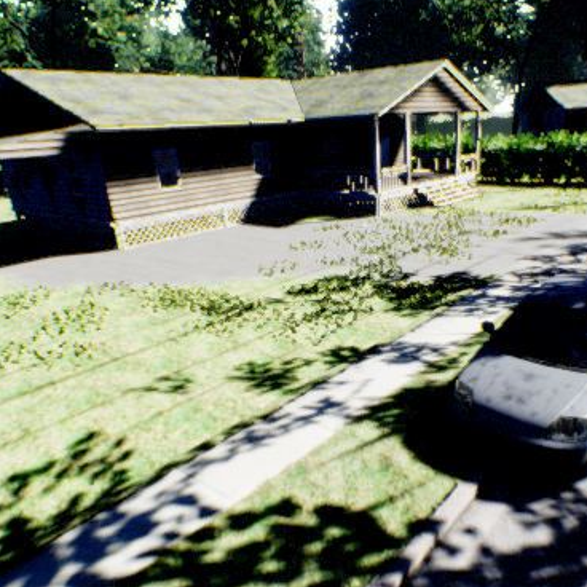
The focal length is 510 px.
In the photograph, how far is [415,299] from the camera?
12.1m

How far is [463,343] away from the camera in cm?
930

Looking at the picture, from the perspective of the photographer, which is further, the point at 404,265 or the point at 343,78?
the point at 343,78

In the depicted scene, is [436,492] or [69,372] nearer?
[436,492]

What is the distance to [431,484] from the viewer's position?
5667mm

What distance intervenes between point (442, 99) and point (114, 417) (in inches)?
945

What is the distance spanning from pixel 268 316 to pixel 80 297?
6.09 m

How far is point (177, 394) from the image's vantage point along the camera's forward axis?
28.8 ft

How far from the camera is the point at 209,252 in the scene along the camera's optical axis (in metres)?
19.4

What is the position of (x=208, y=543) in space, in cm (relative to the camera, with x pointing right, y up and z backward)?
(-87, -260, -526)

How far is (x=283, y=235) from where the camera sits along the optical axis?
21548mm

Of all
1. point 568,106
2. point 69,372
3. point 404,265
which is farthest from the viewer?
point 568,106

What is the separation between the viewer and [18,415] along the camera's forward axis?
28.5 ft

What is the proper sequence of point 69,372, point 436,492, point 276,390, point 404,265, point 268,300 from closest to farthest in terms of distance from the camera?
point 436,492, point 276,390, point 69,372, point 268,300, point 404,265

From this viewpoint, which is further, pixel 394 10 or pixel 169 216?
pixel 394 10

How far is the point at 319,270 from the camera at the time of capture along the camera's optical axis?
15.7 m

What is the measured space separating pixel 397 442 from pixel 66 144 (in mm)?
17051

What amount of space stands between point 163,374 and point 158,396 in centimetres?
88

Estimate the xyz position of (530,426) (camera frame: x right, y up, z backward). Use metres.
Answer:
(2.69, -1.51, -5.41)

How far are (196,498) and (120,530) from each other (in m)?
0.84

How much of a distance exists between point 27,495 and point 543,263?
13394 mm

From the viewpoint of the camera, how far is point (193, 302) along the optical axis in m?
13.7

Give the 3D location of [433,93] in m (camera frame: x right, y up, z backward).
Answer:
(7.06, 9.91, -25.61)
